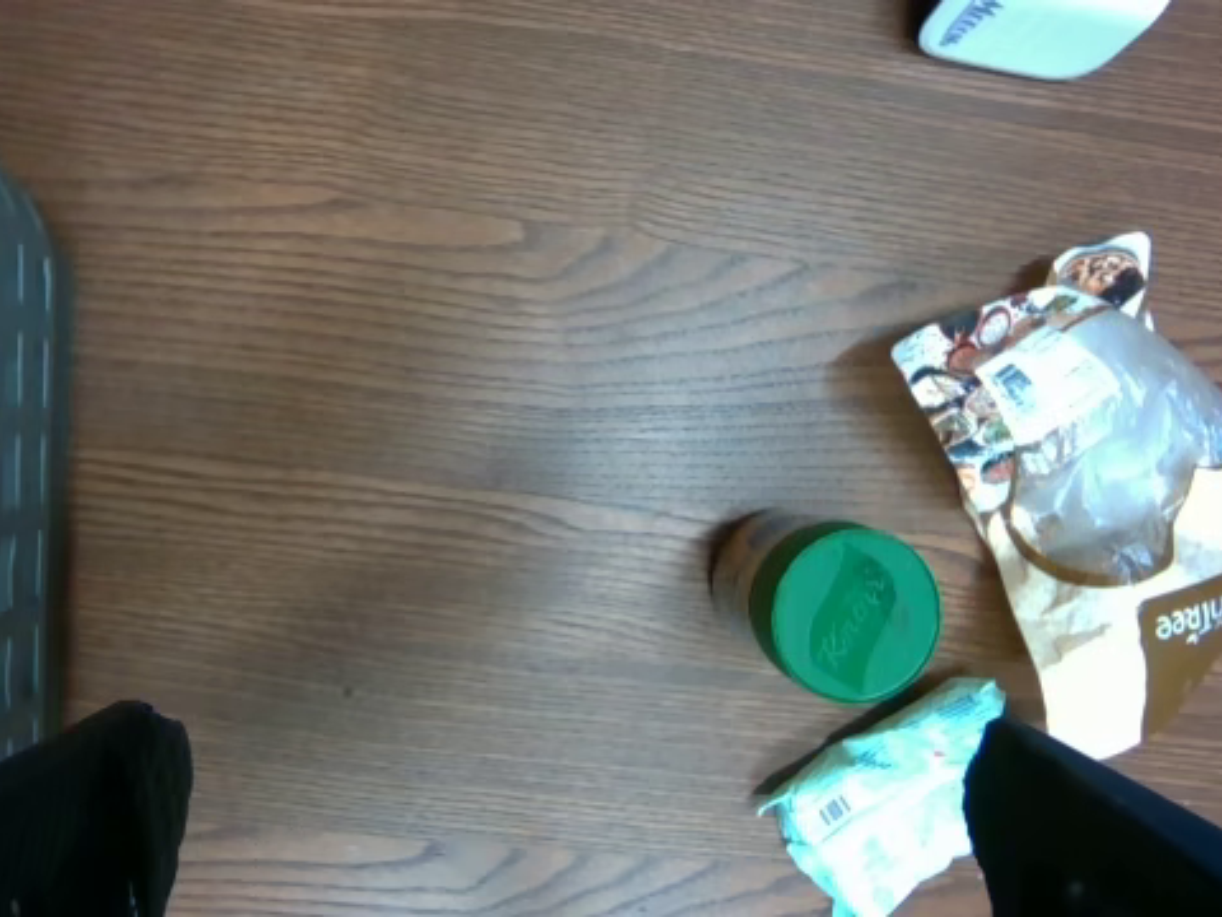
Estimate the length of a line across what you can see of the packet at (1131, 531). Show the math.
Real size ≈ 18.5 cm
Opposite edges: (1031, 291), (1195, 684)
Size in the image = √((1195 − 1031)² + (684 − 291)²) = 426 px
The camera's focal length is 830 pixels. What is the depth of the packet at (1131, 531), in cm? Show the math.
Depth = focal length × real size / size in the image = 830 × 18.5 / 426 = 36.0 cm
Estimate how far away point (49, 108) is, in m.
0.352
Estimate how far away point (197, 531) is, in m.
0.362
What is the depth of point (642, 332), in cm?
37.8
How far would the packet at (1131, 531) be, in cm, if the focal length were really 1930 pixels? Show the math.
Depth = focal length × real size / size in the image = 1930 × 18.5 / 426 = 83.8 cm
